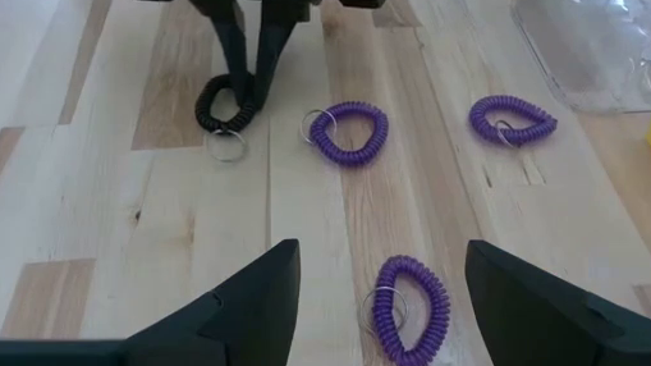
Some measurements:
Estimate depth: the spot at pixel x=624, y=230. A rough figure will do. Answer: ~24 centimetres
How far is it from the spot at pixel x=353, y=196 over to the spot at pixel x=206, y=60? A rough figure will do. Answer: ~16 centimetres
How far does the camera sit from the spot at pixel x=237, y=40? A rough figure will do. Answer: ~28 centimetres
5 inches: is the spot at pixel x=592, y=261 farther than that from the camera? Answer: yes
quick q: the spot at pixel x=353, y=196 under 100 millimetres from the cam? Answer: no
